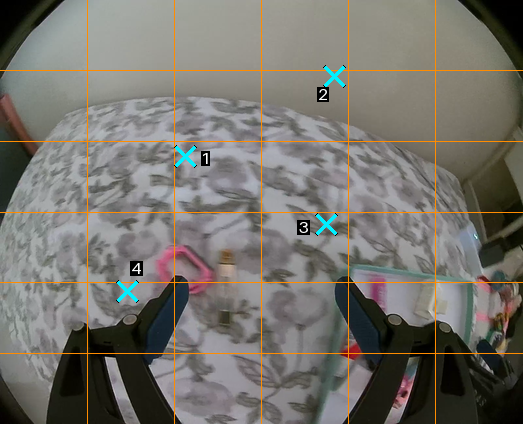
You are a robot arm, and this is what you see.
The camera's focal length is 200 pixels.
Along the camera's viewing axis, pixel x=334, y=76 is 29.0 centimeters out.
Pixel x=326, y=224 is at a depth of 25.3 centimeters.
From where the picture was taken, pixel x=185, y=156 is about 28.3 centimeters away.
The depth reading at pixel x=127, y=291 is 20.0 centimeters.
